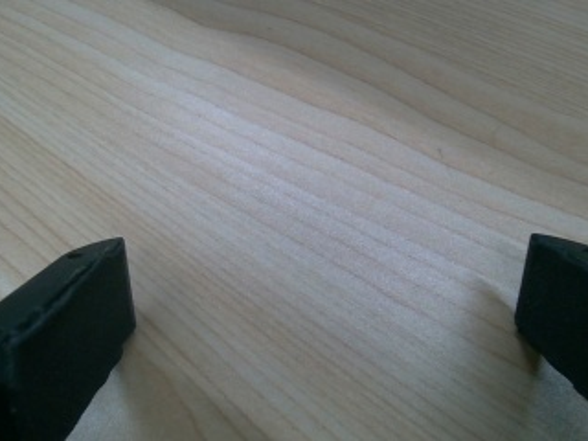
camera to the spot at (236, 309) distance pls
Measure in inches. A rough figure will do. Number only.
4

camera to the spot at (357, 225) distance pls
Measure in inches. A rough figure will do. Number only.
4

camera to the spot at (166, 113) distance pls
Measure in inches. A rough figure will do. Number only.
5

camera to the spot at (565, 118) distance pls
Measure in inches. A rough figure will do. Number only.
5

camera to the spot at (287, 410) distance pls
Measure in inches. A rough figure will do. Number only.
3

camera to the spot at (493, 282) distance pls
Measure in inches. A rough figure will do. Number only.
4

